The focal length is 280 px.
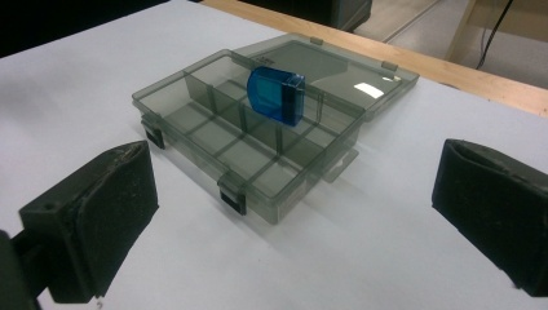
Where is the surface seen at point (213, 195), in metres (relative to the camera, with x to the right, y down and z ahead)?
(-0.052, 0.035, 0.247)

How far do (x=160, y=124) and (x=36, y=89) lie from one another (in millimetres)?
257

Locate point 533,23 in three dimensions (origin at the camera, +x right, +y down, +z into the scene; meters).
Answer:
(1.034, -0.525, 1.111)

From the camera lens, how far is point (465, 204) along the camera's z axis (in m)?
0.078

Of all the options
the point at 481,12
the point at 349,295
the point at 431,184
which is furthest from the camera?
the point at 481,12

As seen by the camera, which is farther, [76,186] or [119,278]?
[119,278]

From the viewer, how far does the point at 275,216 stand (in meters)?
0.211

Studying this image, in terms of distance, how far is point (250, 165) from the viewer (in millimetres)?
267

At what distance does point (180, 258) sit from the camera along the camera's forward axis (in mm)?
209

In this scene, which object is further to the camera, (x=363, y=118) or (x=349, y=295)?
(x=363, y=118)

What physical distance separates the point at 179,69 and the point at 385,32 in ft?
6.873

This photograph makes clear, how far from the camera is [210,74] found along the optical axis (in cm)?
33.7

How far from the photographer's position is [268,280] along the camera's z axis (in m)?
0.196

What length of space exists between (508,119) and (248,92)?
279 mm

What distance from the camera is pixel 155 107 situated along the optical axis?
30.8cm

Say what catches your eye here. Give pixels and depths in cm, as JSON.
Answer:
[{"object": "blue case", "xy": [277, 94], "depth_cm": 28.3}]

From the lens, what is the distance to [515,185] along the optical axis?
64mm

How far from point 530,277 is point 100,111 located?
39.4cm
